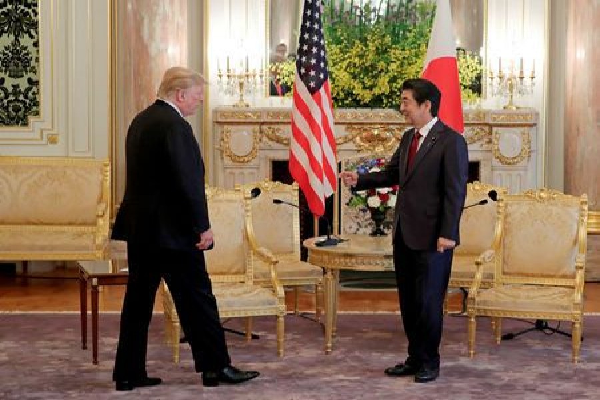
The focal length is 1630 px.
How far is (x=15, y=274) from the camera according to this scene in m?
15.3

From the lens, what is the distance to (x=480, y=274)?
10.0 m

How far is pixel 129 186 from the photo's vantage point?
27.5 ft

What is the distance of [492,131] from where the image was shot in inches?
605

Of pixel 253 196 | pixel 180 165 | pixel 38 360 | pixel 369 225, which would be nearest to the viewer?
pixel 180 165

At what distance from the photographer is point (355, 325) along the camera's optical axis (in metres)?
11.4

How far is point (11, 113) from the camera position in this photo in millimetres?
15225

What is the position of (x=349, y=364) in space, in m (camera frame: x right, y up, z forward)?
(0.29, -0.96, 9.60)

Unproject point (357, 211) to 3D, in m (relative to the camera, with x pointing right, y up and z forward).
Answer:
(0.53, -0.11, 15.14)

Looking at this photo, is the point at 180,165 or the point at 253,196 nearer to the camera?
the point at 180,165

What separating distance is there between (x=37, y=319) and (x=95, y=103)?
388 centimetres

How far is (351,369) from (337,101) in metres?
6.54

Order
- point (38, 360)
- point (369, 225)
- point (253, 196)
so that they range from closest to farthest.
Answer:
point (38, 360) < point (253, 196) < point (369, 225)

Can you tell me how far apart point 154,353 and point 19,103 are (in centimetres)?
586

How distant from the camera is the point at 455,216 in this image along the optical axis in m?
8.71

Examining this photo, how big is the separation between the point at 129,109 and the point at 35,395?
690 centimetres

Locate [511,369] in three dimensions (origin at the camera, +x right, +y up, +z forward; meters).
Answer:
(1.22, -0.98, 9.47)

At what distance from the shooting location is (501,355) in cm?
1002

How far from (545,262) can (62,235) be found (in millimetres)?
5065

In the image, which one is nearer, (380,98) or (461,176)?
(461,176)

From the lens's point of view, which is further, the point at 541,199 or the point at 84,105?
the point at 84,105

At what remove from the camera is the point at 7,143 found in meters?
15.2

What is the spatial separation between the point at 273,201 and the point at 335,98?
4297 millimetres
